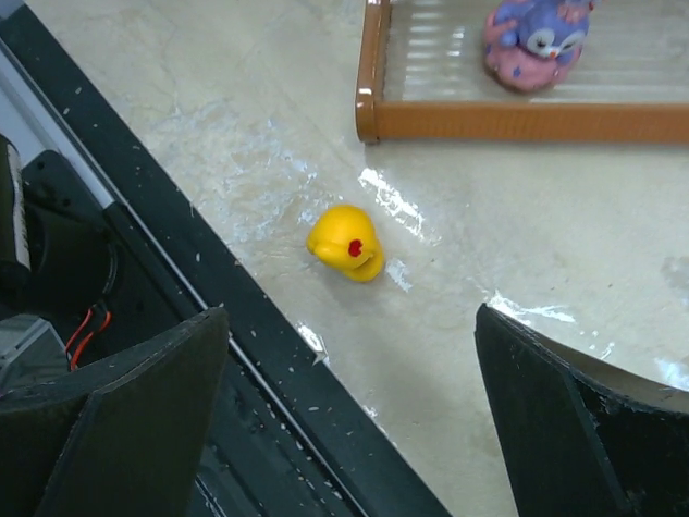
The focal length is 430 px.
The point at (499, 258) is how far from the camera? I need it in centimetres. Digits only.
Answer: 25.3
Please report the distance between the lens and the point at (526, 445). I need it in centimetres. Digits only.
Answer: 10.4
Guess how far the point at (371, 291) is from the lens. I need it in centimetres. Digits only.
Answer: 26.3
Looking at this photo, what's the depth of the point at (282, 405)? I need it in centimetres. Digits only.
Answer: 25.9
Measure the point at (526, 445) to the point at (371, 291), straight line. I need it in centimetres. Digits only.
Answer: 16.4
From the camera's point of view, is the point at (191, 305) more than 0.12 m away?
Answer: yes
